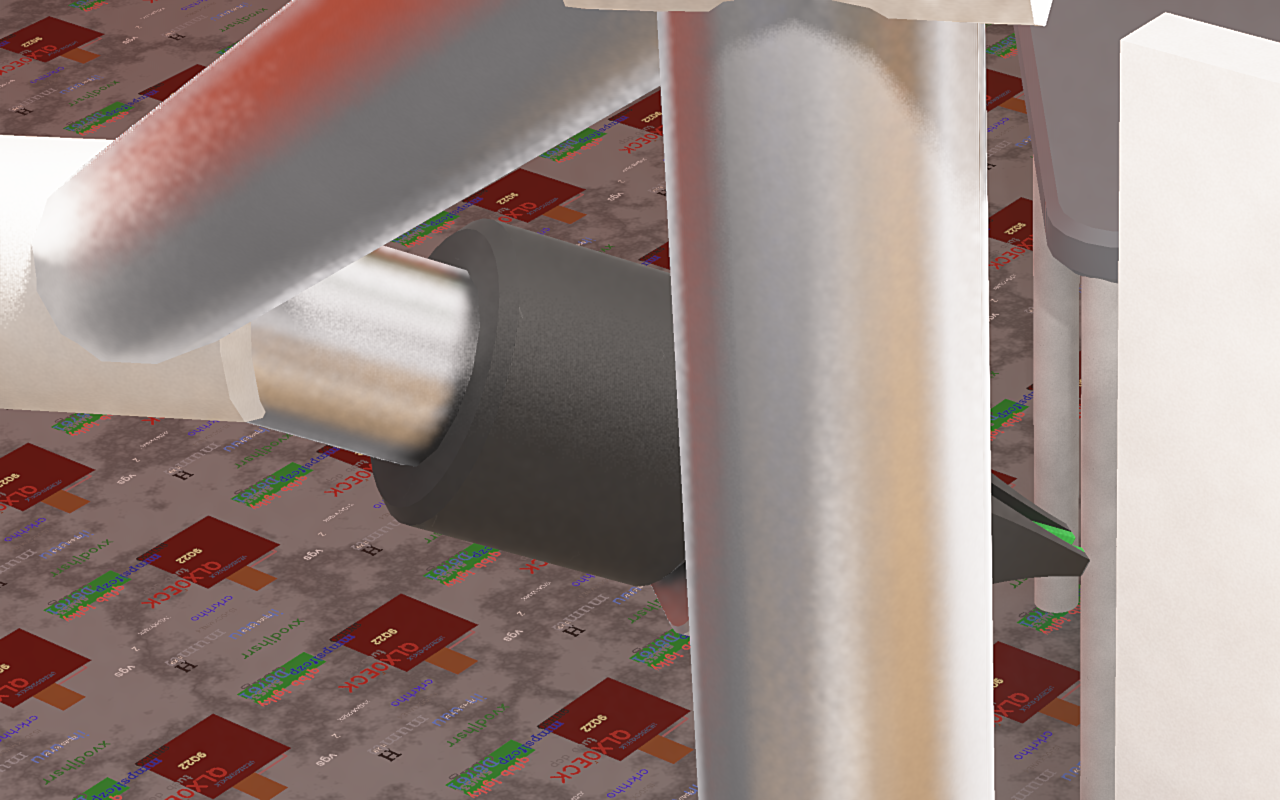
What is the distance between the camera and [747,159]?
1.808ft

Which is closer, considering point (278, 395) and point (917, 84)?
point (917, 84)

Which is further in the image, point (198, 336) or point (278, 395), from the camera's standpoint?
point (278, 395)

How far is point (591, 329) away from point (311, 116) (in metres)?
0.200

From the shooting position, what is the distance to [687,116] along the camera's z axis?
21.88 inches

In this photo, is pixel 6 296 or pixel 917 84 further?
pixel 6 296

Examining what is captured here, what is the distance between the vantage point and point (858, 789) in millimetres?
596

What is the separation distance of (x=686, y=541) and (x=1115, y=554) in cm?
172.8

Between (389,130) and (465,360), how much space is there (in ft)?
0.702

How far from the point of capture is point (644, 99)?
11.390ft

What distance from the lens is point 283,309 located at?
0.852 metres

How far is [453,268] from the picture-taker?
2.897 ft

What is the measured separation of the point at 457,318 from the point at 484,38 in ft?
0.858

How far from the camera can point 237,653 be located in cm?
277.3

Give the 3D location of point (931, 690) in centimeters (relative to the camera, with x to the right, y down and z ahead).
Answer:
(3.9, 3.9, 59.2)

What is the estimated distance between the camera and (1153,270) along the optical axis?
1102 mm

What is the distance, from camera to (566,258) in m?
0.881

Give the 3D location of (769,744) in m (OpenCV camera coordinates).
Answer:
(0.018, 0.047, 0.596)

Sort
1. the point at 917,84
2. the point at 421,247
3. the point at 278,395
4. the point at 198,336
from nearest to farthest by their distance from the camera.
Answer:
the point at 917,84 < the point at 198,336 < the point at 278,395 < the point at 421,247

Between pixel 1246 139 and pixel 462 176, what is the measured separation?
1.431 feet

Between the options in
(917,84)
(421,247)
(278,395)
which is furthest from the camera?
(421,247)

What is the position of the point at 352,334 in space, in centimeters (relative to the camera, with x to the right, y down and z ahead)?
(-5.6, -1.3, 85.8)

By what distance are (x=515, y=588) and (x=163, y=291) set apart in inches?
80.73
